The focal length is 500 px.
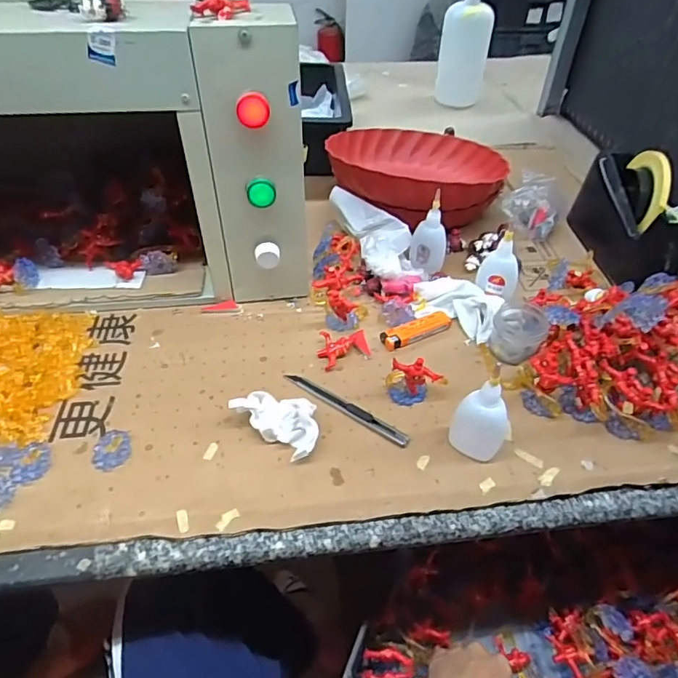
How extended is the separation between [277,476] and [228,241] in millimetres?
250

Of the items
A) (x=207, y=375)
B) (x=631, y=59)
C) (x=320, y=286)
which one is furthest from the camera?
(x=631, y=59)

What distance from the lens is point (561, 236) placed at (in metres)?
0.733

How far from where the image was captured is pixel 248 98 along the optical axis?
0.433 meters

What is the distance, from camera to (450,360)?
0.535 metres

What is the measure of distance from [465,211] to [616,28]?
53.4 cm

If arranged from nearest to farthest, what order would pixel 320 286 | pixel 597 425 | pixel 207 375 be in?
pixel 597 425
pixel 207 375
pixel 320 286

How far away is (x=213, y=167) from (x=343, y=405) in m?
0.254

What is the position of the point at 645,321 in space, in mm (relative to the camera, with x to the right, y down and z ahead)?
(288, -16, 472)

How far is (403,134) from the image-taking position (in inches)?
31.93

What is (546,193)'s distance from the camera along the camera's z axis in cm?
71.8

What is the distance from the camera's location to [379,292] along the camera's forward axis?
60.2 cm

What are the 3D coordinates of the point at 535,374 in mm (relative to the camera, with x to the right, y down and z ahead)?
(189, 34, 482)

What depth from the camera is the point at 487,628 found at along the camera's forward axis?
0.563 metres

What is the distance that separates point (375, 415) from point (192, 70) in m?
0.337

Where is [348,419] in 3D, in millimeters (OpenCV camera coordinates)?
(9, 75, 466)

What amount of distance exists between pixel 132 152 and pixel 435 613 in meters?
0.647

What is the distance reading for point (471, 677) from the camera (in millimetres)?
433

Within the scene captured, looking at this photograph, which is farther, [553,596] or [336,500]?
[553,596]

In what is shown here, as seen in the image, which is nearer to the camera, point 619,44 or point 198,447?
point 198,447

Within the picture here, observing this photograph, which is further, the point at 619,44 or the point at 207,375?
the point at 619,44

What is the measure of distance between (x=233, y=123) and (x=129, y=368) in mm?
261

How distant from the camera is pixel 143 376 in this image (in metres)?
0.508
